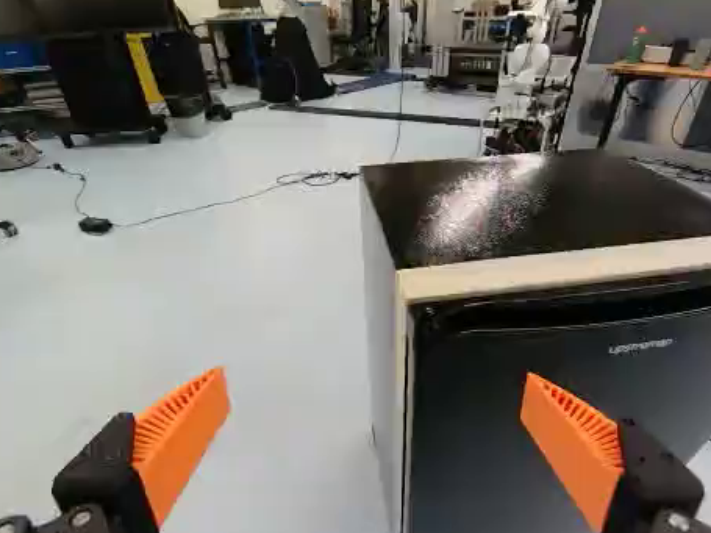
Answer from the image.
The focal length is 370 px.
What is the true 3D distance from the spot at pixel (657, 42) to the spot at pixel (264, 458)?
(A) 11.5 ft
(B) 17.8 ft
(A) 11.5 ft

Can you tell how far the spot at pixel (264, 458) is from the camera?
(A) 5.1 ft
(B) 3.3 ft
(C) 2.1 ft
(B) 3.3 ft

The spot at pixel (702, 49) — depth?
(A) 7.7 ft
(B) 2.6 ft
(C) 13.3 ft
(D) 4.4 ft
(A) 7.7 ft

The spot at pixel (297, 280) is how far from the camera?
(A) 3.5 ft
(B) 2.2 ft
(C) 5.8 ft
(C) 5.8 ft

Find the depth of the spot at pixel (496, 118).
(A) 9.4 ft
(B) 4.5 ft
(A) 9.4 ft

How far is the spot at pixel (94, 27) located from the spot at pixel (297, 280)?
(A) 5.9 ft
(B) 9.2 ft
(B) 9.2 ft

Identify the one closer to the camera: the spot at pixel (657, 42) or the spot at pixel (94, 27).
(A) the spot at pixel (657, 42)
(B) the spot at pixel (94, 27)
(A) the spot at pixel (657, 42)

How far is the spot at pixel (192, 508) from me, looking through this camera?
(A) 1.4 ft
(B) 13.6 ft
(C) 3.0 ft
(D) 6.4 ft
(C) 3.0 ft

